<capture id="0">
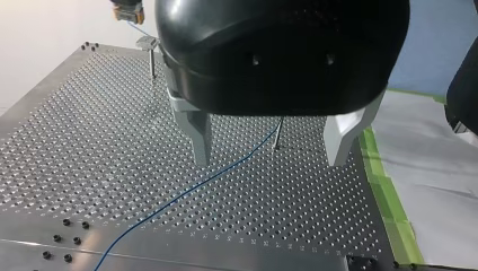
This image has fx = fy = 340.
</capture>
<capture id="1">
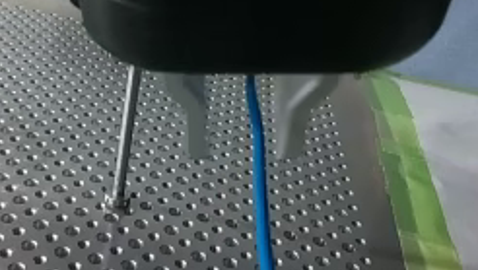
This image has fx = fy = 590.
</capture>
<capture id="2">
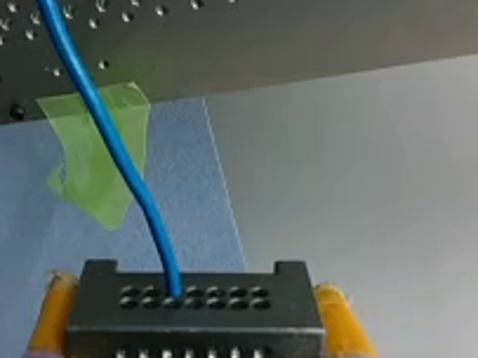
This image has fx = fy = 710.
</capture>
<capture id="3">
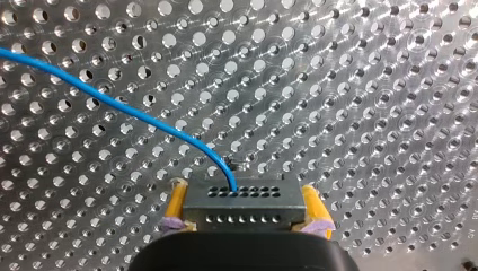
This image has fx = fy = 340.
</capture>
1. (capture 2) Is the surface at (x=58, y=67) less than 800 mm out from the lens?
Yes
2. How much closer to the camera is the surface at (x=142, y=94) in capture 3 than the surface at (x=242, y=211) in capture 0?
370 mm
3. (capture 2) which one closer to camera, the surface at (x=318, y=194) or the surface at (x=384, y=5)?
The surface at (x=384, y=5)
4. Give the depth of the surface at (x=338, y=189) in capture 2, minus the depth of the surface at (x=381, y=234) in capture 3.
387 mm
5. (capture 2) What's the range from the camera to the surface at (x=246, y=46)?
398 mm
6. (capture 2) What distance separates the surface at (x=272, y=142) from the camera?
667 mm
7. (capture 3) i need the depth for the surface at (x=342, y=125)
257 mm
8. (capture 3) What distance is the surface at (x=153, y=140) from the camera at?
253 mm
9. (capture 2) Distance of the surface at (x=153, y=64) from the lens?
412 mm
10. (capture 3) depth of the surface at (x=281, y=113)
251 mm
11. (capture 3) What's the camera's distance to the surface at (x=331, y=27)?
229 mm
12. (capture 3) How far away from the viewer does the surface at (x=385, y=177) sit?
279 mm
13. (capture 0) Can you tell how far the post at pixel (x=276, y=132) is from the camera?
748 mm
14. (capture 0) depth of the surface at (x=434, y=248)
605 mm
